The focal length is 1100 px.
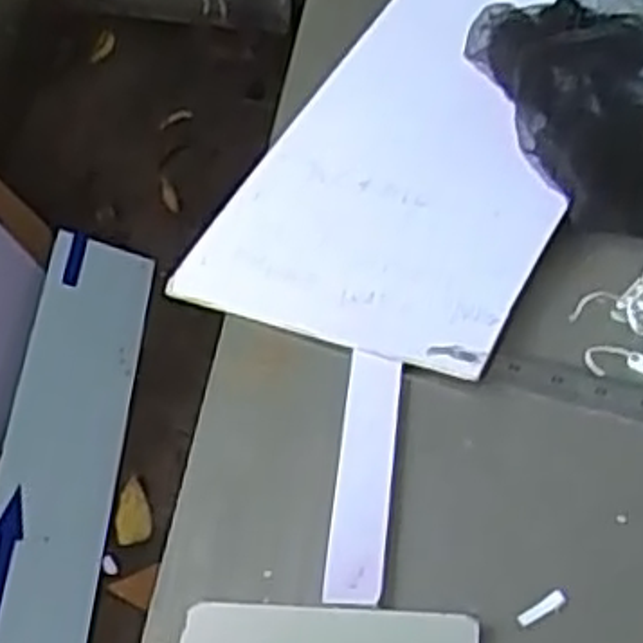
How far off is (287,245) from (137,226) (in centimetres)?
125.1

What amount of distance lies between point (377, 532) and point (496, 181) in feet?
0.886

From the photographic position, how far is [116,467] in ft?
4.982

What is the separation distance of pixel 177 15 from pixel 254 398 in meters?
1.621

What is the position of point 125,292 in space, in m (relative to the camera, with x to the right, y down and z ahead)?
(-0.297, -0.042, 1.702)

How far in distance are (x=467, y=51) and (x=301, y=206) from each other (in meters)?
0.176

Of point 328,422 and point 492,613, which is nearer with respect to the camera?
point 492,613

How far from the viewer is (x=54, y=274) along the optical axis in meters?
1.664

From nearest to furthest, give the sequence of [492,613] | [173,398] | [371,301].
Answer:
[492,613] < [371,301] < [173,398]

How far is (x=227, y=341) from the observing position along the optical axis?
25.60 inches

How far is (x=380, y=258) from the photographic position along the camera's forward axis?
666mm

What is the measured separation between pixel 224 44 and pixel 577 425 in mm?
1641

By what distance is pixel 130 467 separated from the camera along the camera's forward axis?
152.5cm

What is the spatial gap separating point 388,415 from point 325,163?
0.696ft

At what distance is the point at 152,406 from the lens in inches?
62.85

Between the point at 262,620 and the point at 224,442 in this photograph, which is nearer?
the point at 262,620

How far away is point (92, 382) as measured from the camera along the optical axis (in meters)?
1.591

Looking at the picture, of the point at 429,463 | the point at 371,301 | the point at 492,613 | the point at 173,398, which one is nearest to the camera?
the point at 492,613

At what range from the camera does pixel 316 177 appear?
0.725 m

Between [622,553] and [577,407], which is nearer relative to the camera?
[622,553]

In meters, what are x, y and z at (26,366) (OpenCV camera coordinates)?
(-0.418, 0.066, 1.595)

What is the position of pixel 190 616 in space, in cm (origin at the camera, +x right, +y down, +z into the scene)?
(-6.3, 14.2, 52.3)

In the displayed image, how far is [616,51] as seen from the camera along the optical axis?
74.4cm
